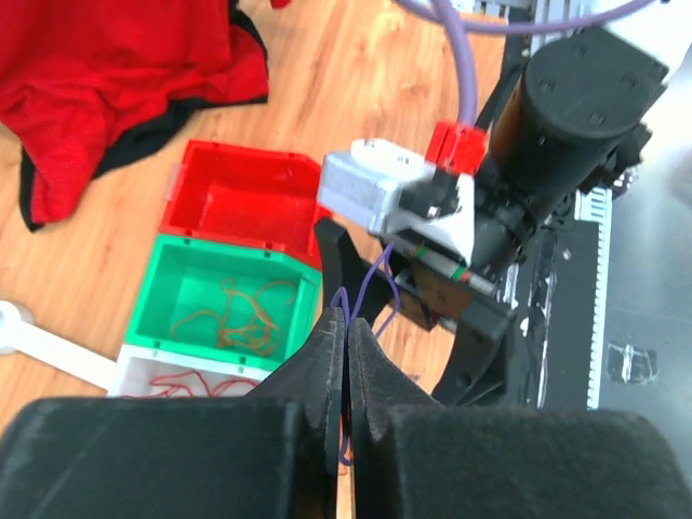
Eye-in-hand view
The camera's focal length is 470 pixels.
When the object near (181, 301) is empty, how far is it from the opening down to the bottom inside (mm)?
around 78 millimetres

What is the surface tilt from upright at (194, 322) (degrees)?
around 87°

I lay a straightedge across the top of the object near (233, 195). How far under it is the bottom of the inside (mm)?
around 76 millimetres

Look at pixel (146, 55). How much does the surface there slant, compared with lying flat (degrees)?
around 67°

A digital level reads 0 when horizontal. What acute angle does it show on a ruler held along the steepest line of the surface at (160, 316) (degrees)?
around 88°

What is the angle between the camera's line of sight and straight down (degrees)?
around 19°

